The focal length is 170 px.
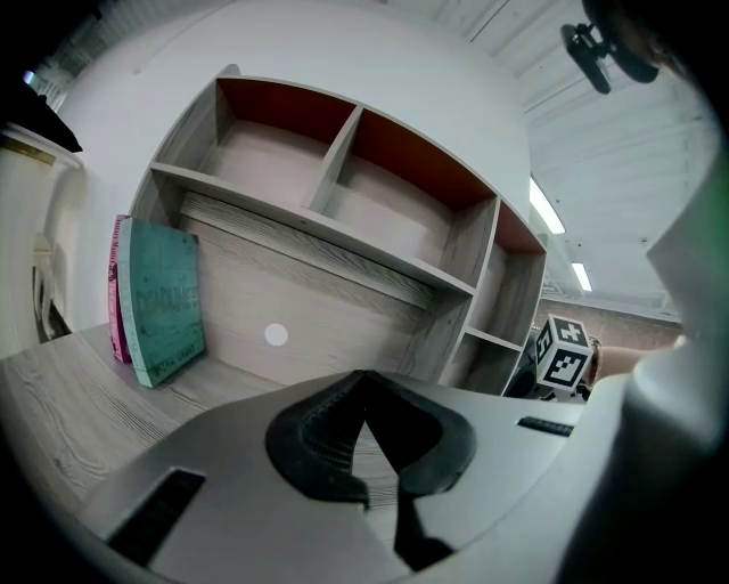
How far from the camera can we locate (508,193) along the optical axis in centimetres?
44.8

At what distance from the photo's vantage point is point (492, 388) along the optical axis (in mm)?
361

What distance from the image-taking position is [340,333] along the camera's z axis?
36.1cm

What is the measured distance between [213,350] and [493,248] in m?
0.783

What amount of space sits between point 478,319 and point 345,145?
538 mm

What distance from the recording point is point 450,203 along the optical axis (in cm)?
37.1

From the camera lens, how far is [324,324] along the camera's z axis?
1.153ft

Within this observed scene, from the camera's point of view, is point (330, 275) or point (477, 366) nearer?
point (330, 275)

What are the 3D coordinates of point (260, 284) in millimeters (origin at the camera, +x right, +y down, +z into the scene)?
(-205, -8, 316)

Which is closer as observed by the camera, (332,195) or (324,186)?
(324,186)

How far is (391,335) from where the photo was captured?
0.386m

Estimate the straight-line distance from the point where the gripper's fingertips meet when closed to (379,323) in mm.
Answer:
269

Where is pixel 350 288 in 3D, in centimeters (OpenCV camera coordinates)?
(-2.6, -0.1, 35.3)

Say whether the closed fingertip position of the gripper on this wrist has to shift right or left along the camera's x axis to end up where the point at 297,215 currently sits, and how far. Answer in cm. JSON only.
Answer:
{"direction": "left", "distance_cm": 9.1}

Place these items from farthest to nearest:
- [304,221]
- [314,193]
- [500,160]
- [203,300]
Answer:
[500,160] → [203,300] → [304,221] → [314,193]

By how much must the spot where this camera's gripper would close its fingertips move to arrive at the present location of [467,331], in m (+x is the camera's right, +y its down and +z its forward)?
(0.181, 0.024, 0.167)

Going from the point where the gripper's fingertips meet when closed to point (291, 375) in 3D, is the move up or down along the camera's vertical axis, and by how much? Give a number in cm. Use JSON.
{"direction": "down", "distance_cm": 14.3}

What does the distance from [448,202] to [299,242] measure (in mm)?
359

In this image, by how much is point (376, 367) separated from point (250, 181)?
50.3cm

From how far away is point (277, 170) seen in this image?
0.300 metres

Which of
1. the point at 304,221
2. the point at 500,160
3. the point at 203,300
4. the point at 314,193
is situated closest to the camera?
the point at 314,193

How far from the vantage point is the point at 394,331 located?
1.266 ft

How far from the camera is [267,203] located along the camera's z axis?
197 mm

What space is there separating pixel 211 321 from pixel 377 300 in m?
0.368

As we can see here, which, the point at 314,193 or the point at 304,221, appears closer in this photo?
the point at 314,193

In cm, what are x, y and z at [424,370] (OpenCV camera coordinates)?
(12.3, 16.4, 31.5)

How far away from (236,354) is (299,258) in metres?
0.256
